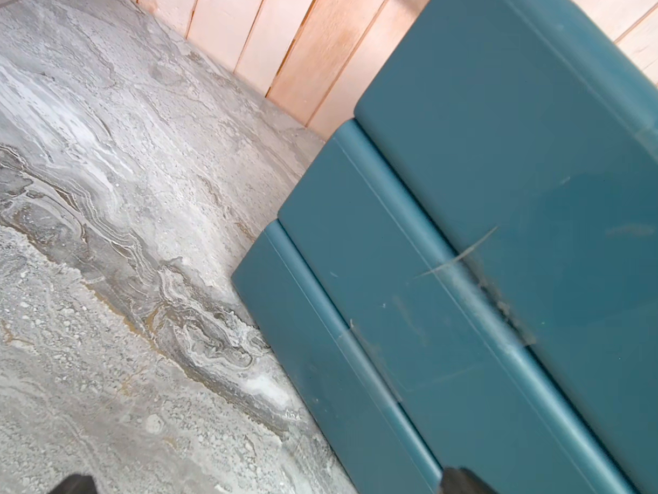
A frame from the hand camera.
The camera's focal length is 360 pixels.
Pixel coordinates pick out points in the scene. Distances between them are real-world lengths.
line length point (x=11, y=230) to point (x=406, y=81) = 9.3 inches
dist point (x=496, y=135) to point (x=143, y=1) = 18.5 inches
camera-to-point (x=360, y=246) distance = 7.4 inches
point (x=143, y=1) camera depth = 17.0 inches
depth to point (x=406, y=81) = 6.5 inches
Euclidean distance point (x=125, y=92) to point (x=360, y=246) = 10.8 inches
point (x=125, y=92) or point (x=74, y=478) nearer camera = point (x=74, y=478)
